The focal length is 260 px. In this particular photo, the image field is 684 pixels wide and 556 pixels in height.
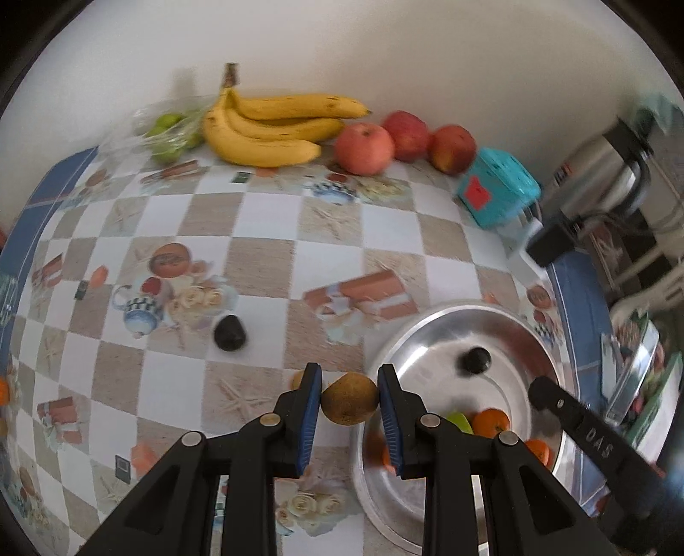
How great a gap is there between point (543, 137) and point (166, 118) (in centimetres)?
68.3

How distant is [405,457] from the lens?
62mm

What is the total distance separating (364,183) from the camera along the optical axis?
0.303 m

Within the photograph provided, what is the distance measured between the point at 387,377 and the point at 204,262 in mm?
211

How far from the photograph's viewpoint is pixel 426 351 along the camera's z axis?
0.739ft

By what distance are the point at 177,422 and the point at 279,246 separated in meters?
0.189

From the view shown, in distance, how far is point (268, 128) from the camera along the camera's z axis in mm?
283

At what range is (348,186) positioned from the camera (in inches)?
11.60

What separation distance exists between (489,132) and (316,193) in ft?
1.154

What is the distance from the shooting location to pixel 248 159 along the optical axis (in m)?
0.272

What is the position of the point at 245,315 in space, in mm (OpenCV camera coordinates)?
(-88, 13, 216)

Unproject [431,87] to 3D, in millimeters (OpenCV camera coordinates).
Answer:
(134, -336, 294)

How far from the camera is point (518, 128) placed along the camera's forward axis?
32.8 centimetres

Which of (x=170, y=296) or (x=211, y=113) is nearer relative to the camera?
(x=170, y=296)

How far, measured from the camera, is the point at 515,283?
286 mm

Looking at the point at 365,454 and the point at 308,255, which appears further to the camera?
the point at 308,255

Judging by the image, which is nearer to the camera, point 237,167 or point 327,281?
point 327,281

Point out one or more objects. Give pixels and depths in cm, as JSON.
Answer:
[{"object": "brown kiwi", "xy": [349, 404], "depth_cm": 10.8}]
